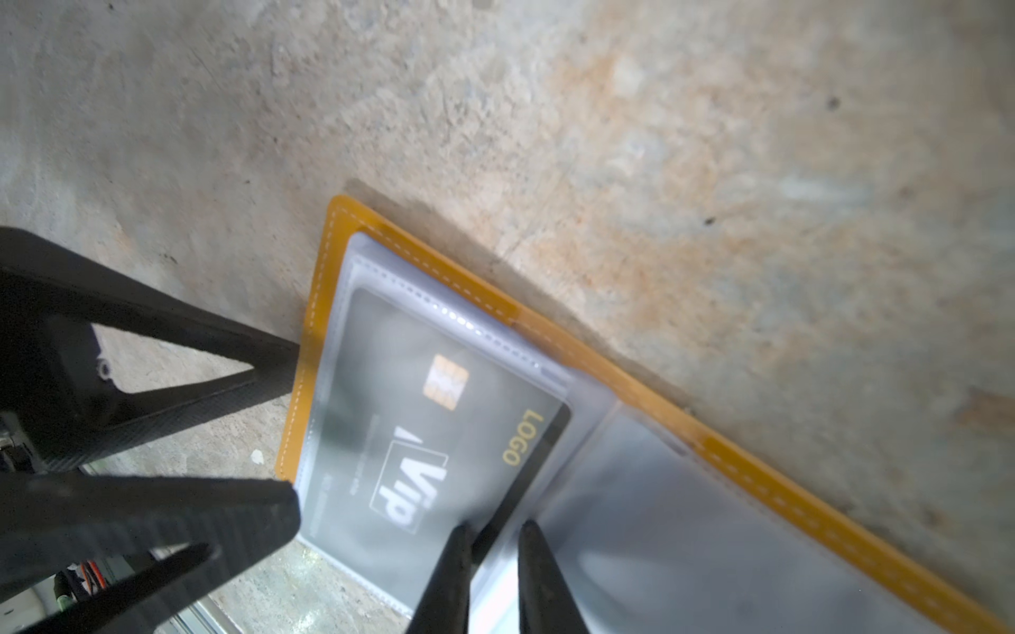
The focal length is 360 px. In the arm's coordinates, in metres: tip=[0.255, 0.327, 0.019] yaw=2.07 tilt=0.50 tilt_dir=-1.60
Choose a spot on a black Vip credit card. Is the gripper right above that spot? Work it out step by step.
Black Vip credit card: pixel (417, 439)
Going straight down, the gripper lands at: (497, 532)
Gap right in the image ≈ -0.024 m
Gap up in the image ≈ 0.021 m
Image right, in the arm's axes = (cos(yaw), sin(yaw)) = (cos(2.07), sin(2.07)) = (-0.479, 0.878)
Image up, in the arm's axes = (-sin(yaw), cos(yaw)) = (-0.878, -0.479)
Move = gap right × image right + gap up × image up = -0.024 × (-0.479, 0.878) + 0.021 × (-0.878, -0.479) = (-0.007, -0.031) m
Target = tip + move = (0.255, 0.327) + (-0.007, -0.031) = (0.248, 0.296) m
Length of the move = √((-0.007)² + (-0.031)²) = 0.032 m
Lined up (within 0.02 m)? 0.032 ≥ 0.02, so no
